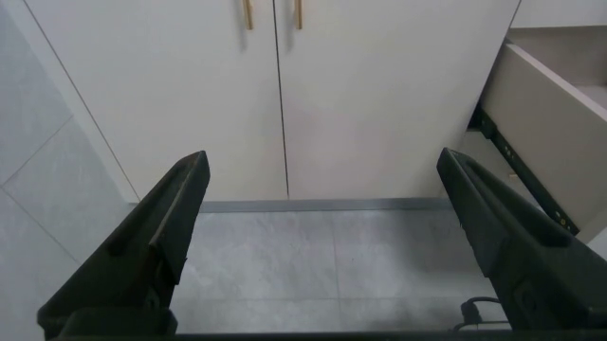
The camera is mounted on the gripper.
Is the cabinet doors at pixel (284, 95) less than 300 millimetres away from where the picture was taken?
no
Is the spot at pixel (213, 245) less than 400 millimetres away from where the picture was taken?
no
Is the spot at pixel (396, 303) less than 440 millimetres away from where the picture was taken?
no
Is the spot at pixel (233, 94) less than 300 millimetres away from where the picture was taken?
no
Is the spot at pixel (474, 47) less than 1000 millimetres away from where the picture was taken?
yes
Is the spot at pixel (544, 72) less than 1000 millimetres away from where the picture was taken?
yes
